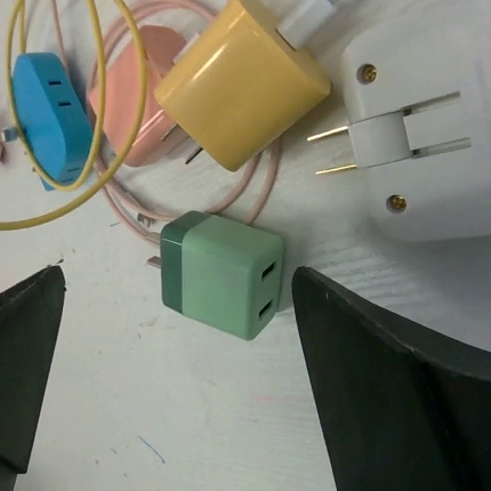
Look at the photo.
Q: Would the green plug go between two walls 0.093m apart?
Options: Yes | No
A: Yes
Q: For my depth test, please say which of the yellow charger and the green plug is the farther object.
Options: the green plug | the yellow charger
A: the green plug
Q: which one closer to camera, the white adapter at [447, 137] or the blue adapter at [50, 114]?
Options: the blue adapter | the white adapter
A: the white adapter
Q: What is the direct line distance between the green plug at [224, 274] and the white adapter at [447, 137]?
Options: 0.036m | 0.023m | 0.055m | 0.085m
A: 0.085m
